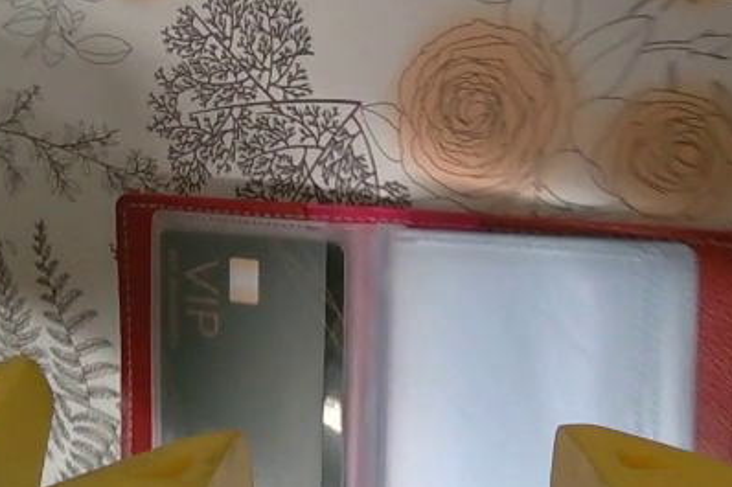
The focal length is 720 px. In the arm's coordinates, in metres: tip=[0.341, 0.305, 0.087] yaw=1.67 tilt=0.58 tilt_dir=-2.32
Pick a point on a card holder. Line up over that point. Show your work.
Card holder: pixel (729, 298)
Where the gripper would land: (527, 342)
Gap right in the picture ≈ 0.040 m
Gap up in the picture ≈ 0.011 m
Picture right, in the arm's axes = (cos(yaw), sin(yaw)) = (cos(1.67), sin(1.67)) = (-0.099, 0.995)
Picture up, in the arm's axes = (-sin(yaw), cos(yaw)) = (-0.995, -0.099)
Move = gap right * picture right + gap up * picture up = 0.040 * (-0.099, 0.995) + 0.011 * (-0.995, -0.099) = (-0.015, 0.039) m
New position = tip + move = (0.341, 0.305) + (-0.015, 0.039) = (0.326, 0.344) m
Distance to move = sqrt((-0.015)^2 + 0.039^2) = 0.042 m
Lined up to begin with (within 0.02 m)? 0.042 >= 0.02, so no
